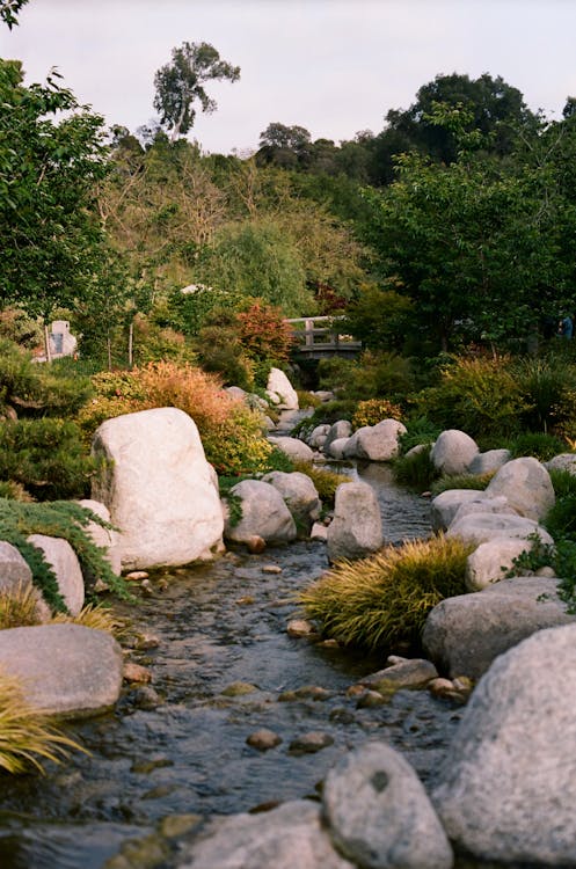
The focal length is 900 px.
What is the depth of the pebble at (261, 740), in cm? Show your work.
Edges: (247, 745), (278, 734)
Actual span ≈ 19.8 cm
Apparent span = √((278 - 247)² + (745 - 734)²) = 33 px
Distance = focal length · actual span / apparent span = 900 · 19.8 / 33 = 540.0 cm
